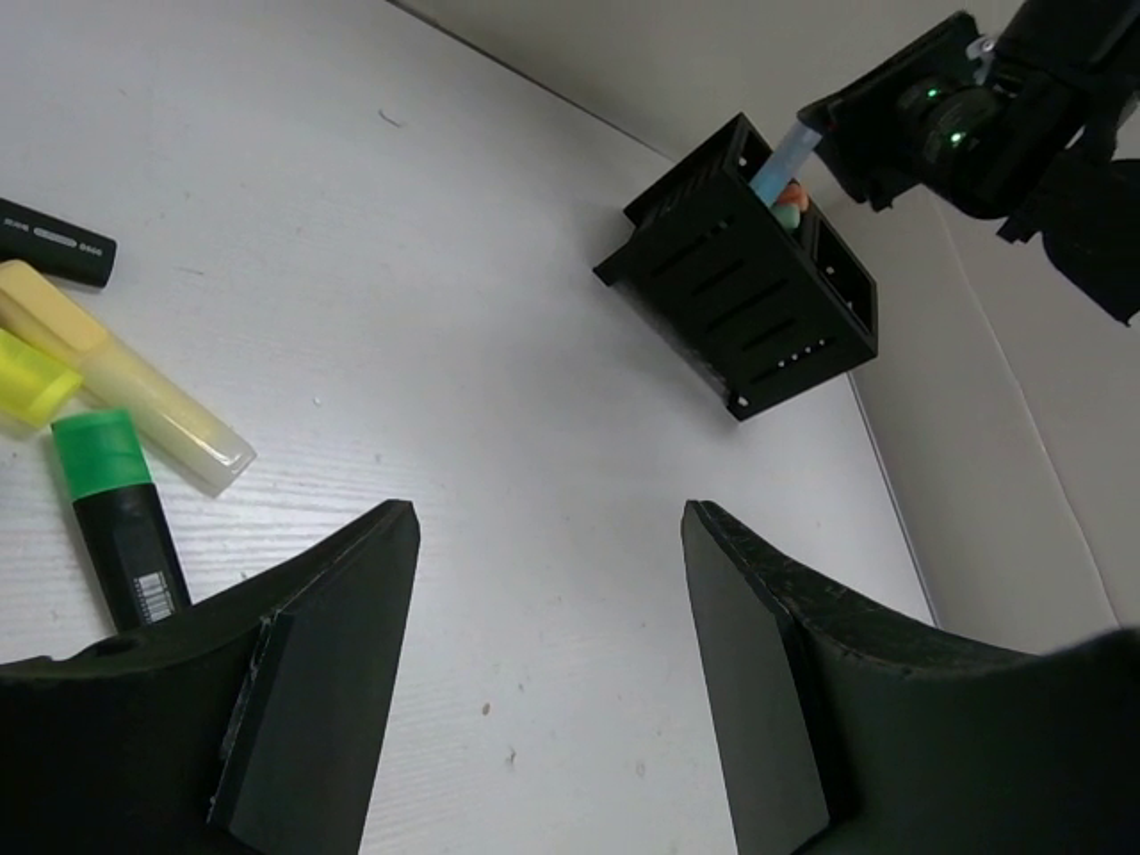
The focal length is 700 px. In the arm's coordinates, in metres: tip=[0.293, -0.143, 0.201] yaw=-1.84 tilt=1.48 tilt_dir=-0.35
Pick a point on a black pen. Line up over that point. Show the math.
Black pen: at (45, 234)
Going straight down, the gripper lands at: (248, 676)
Offset right in the image ≈ -0.120 m
Offset up in the image ≈ 0.149 m
Image right, in the arm's axes = (cos(yaw), sin(yaw)) = (cos(-1.84), sin(-1.84)) = (-0.266, -0.964)
Image up, in the arm's axes = (-sin(yaw), cos(yaw)) = (0.964, -0.266)
Move = offset right * image right + offset up * image up = -0.120 * (-0.266, -0.964) + 0.149 * (0.964, -0.266) = (0.176, 0.076) m
New position = tip + move = (0.293, -0.143) + (0.176, 0.076) = (0.469, -0.067) m
Length of the move = sqrt(0.176^2 + 0.076^2) = 0.192 m
Already lined up (within 0.02 m)? 0.192 >= 0.02, so no
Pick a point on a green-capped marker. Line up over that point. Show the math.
Green-capped marker: at (116, 517)
Going straight down, the gripper lands at: (248, 676)
Offset right in the image ≈ -0.063 m
Offset up in the image ≈ 0.044 m
Image right, in the arm's axes = (cos(yaw), sin(yaw)) = (cos(-1.84), sin(-1.84)) = (-0.266, -0.964)
Image up, in the arm's axes = (-sin(yaw), cos(yaw)) = (0.964, -0.266)
Move = offset right * image right + offset up * image up = -0.063 * (-0.266, -0.964) + 0.044 * (0.964, -0.266) = (0.059, 0.049) m
New position = tip + move = (0.293, -0.143) + (0.059, 0.049) = (0.352, -0.094) m
Length of the move = sqrt(0.059^2 + 0.049^2) = 0.077 m
Already lined up (within 0.02 m)? 0.077 >= 0.02, so no
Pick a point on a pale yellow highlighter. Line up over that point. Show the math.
Pale yellow highlighter: at (152, 410)
Going straight down, the gripper lands at: (248, 676)
Offset right in the image ≈ -0.064 m
Offset up in the image ≈ 0.091 m
Image right, in the arm's axes = (cos(yaw), sin(yaw)) = (cos(-1.84), sin(-1.84)) = (-0.266, -0.964)
Image up, in the arm's axes = (-sin(yaw), cos(yaw)) = (0.964, -0.266)
Move = offset right * image right + offset up * image up = -0.064 * (-0.266, -0.964) + 0.091 * (0.964, -0.266) = (0.105, 0.037) m
New position = tip + move = (0.293, -0.143) + (0.105, 0.037) = (0.398, -0.106) m
Length of the move = sqrt(0.105^2 + 0.037^2) = 0.111 m
Already lined up (within 0.02 m)? 0.111 >= 0.02, so no
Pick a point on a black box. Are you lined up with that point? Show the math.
Black box: at (731, 294)
Going straight down, the gripper lands at: (248, 676)
Offset right in the image ≈ 0.257 m
Offset up in the image ≈ 0.300 m
Image right, in the arm's axes = (cos(yaw), sin(yaw)) = (cos(-1.84), sin(-1.84)) = (-0.266, -0.964)
Image up, in the arm's axes = (-sin(yaw), cos(yaw)) = (0.964, -0.266)
Move = offset right * image right + offset up * image up = 0.257 * (-0.266, -0.964) + 0.300 * (0.964, -0.266) = (0.221, -0.328) m
New position = tip + move = (0.293, -0.143) + (0.221, -0.328) = (0.514, -0.471) m
Length of the move = sqrt(0.221^2 + (-0.328)^2) = 0.396 m
Lined up (within 0.02 m)? 0.396 >= 0.02, so no
